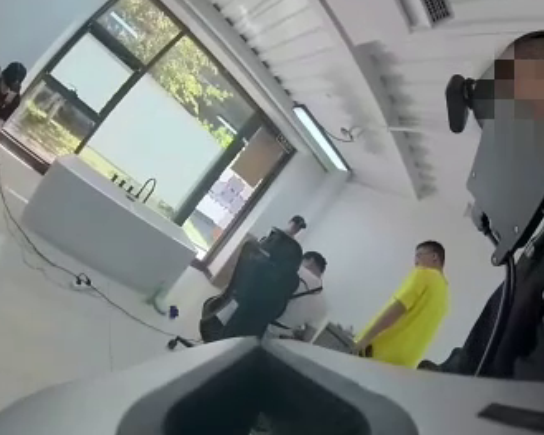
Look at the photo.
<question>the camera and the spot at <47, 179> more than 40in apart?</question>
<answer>yes</answer>
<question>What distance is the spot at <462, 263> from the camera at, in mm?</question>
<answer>Depth: 3976mm.</answer>
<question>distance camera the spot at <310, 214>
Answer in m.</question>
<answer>6.753m, roughly.</answer>
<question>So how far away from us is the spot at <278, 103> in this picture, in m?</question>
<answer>Roughly 5.045m.</answer>
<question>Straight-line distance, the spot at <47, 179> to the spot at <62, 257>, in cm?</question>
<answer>Around 83.5cm, point to point.</answer>
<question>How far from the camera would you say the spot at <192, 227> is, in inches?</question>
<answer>The depth is 216.7in.</answer>
